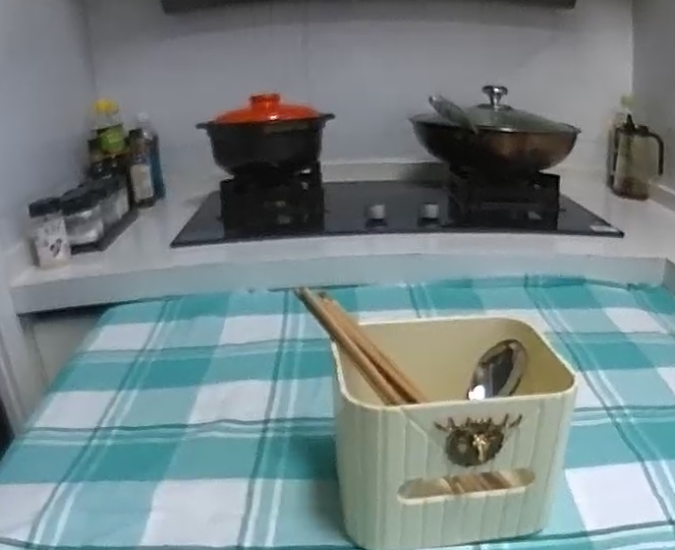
Prompt: Which one is farther, camera-wise: pixel (562, 287) or pixel (483, 441)?
A: pixel (562, 287) B: pixel (483, 441)
Response: A: pixel (562, 287)

Prompt: From this vantage point, how far off is pixel (530, 433)?
A: 679 mm B: 370 mm
Response: B: 370 mm

Prompt: What's the z-distance of pixel (2, 230) from the camera?
A: 475 mm B: 1474 mm C: 836 mm D: 269 mm
Response: C: 836 mm

Prompt: How far does pixel (573, 156) lie from the point of view of this shot?
A: 815 mm B: 1395 mm
Response: B: 1395 mm

Prompt: Find the real distance, not the image one, between pixel (483, 441) and pixel (87, 487).
A: 192 mm B: 336 mm
Response: B: 336 mm

Prompt: ok so pixel (87, 487) and pixel (0, 440), which one is further away from the camera in this shot
A: pixel (0, 440) B: pixel (87, 487)
Response: A: pixel (0, 440)

